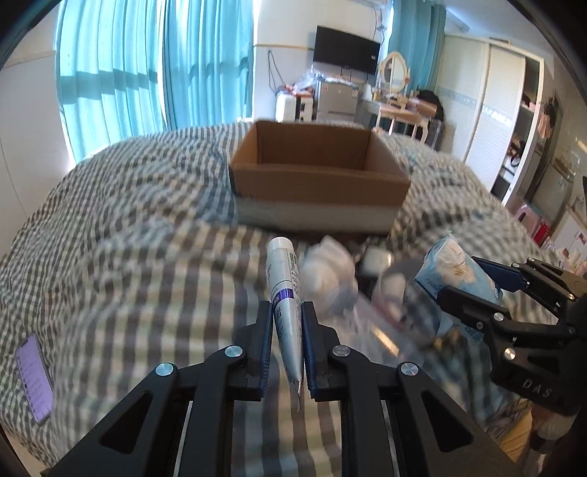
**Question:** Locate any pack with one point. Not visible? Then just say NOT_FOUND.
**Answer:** (455, 268)

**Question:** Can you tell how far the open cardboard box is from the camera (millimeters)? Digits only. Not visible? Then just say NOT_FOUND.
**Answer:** 237

